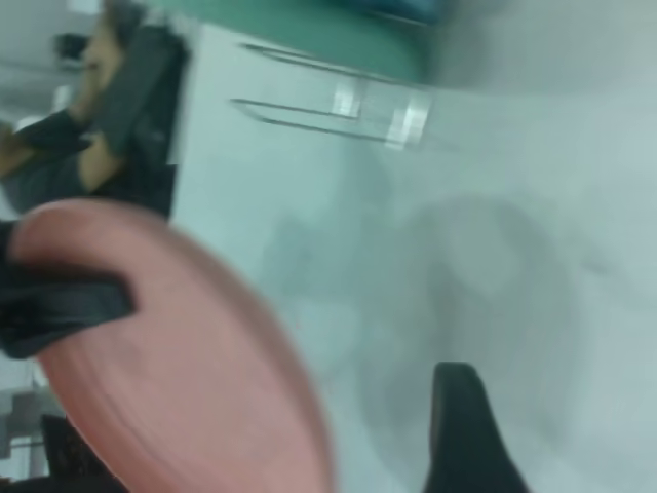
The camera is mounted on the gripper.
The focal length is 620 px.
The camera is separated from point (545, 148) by 30 cm.
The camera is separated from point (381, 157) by 41 cm.
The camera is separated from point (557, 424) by 29 cm.
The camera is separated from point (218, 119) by 69 cm.
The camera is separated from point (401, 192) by 39 cm.
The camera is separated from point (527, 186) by 30 cm.
